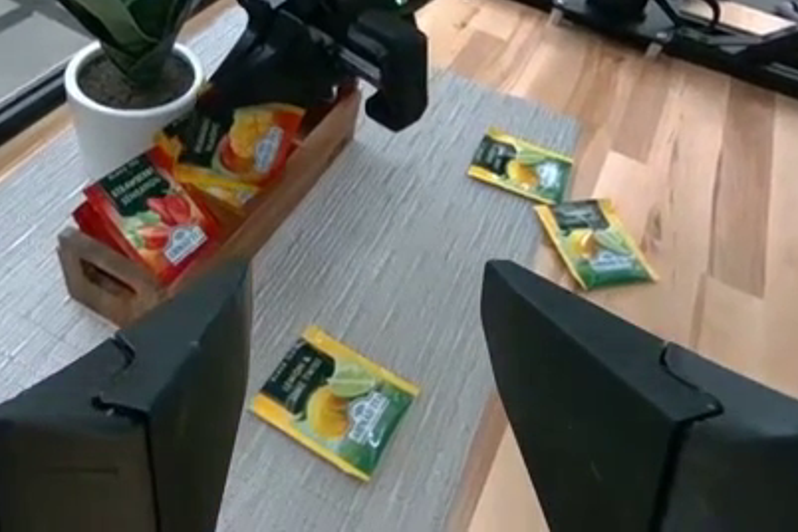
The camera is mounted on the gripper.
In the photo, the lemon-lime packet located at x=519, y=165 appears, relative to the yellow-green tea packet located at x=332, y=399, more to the right.
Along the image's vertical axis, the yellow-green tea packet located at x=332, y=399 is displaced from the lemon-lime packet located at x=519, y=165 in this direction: down.
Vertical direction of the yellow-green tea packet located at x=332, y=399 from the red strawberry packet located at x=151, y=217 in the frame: down
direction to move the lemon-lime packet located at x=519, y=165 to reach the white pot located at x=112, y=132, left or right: left
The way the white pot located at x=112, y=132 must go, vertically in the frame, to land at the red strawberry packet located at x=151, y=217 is down.
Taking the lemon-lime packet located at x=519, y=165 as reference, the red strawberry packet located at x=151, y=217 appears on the left side in the photo.
